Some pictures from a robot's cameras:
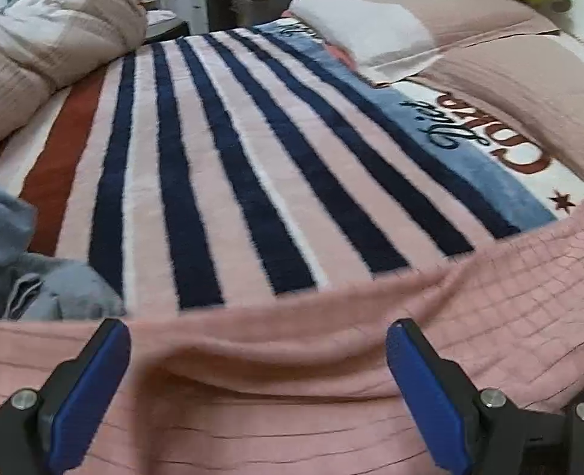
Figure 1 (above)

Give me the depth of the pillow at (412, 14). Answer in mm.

560 millimeters

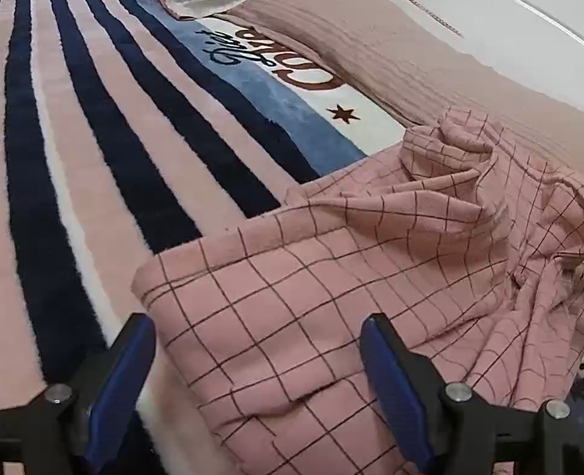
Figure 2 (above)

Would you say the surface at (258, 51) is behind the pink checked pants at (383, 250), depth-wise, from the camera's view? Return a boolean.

true

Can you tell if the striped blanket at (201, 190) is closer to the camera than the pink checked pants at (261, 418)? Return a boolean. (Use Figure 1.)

false

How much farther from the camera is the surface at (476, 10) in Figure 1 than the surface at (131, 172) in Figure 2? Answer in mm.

306 millimeters

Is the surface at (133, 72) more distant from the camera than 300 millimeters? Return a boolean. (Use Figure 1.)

true

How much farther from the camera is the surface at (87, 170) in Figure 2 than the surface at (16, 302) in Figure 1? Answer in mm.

39 millimeters

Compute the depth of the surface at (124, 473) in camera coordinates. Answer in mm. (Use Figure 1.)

127 millimeters

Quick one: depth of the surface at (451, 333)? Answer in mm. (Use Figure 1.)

206 millimeters

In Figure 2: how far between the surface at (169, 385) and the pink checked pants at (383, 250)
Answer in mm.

108 millimeters

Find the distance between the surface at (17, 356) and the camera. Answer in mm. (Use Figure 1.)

145 millimeters

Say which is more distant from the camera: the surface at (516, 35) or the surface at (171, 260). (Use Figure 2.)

the surface at (516, 35)

